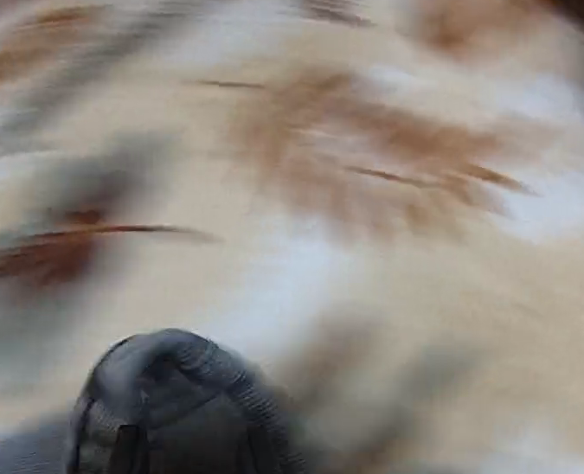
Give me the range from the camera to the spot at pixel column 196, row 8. roughly 15.8 in
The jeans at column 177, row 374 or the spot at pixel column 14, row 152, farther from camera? the spot at pixel column 14, row 152
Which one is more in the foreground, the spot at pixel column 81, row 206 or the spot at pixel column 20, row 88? the spot at pixel column 81, row 206
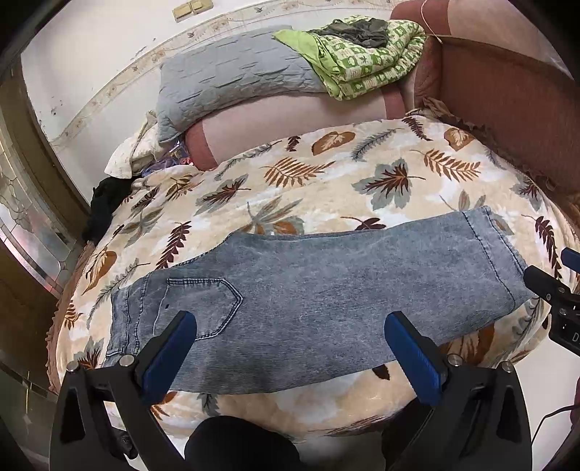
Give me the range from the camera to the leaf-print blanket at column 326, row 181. roughly 17.1 in
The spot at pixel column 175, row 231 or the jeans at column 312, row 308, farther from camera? the spot at pixel column 175, row 231
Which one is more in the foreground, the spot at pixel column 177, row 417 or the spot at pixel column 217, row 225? the spot at pixel column 177, row 417
